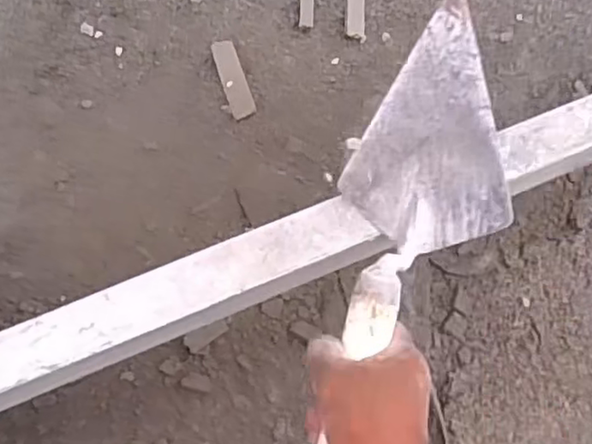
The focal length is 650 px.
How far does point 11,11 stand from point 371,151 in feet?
1.895

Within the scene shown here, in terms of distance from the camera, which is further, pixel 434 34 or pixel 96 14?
pixel 96 14

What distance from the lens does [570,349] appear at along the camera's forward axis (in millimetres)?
763

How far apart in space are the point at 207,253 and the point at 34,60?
48.6cm

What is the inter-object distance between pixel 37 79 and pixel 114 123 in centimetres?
11.7

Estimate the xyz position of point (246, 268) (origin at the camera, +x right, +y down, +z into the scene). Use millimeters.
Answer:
(-38, 35, 497)

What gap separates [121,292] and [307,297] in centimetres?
31.5

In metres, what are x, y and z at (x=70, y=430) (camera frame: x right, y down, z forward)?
(-0.242, 0.223, 0.709)

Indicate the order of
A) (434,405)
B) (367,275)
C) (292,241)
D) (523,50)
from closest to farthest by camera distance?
(367,275) → (292,241) → (434,405) → (523,50)

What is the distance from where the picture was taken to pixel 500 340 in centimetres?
76.3

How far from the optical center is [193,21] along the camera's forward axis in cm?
85.7

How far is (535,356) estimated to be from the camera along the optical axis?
759 millimetres

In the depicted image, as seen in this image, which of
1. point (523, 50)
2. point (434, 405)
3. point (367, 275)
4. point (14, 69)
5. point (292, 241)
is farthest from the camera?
point (523, 50)

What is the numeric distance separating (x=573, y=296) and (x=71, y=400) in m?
0.584

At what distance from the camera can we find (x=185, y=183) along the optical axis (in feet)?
2.588

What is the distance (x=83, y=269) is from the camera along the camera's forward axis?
73.2 centimetres

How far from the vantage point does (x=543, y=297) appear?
0.785 meters

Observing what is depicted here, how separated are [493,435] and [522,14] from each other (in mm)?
565

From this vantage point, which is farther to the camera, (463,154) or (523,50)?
(523,50)

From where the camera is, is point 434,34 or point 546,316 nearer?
point 434,34

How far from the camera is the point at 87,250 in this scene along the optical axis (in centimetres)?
74.3

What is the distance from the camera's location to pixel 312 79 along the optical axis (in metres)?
0.849

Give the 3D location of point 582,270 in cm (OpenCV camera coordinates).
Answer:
(34.1, 5.6, 79.9)
